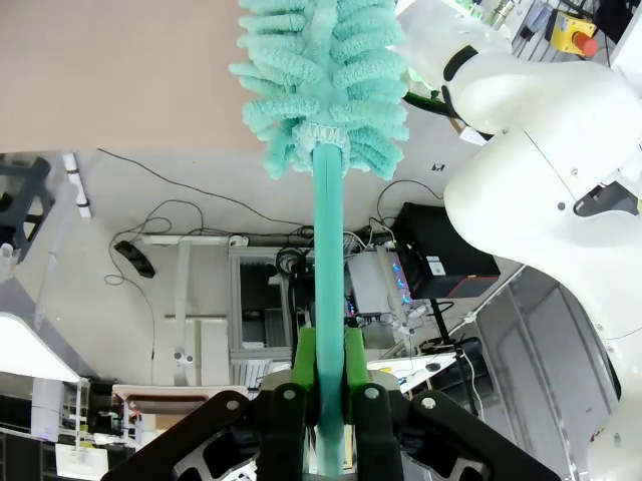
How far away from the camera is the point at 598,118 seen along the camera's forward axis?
0.247m

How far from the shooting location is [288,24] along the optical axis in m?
0.125

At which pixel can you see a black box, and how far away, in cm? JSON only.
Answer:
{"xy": [441, 257], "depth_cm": 179.2}

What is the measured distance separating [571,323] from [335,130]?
123.73 inches

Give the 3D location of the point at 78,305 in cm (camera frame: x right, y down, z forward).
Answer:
(-193.4, 45.8, 237.2)

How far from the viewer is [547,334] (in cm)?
268.9

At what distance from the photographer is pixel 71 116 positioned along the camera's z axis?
0.395 meters

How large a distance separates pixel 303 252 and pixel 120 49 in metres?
1.648

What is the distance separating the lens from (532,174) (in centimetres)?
29.8

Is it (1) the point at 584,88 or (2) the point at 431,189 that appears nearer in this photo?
(1) the point at 584,88

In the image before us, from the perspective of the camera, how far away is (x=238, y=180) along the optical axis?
1.686 m

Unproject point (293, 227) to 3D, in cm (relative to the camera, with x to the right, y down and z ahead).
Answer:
(-18.0, -10.4, 202.6)

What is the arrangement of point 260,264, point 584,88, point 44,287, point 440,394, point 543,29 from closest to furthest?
1. point 440,394
2. point 584,88
3. point 543,29
4. point 44,287
5. point 260,264

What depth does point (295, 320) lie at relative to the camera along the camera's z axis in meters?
1.713

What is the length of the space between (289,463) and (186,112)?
468 mm

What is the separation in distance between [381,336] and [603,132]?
6.156ft

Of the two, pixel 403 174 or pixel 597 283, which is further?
pixel 403 174

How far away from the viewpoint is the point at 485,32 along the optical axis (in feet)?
1.383
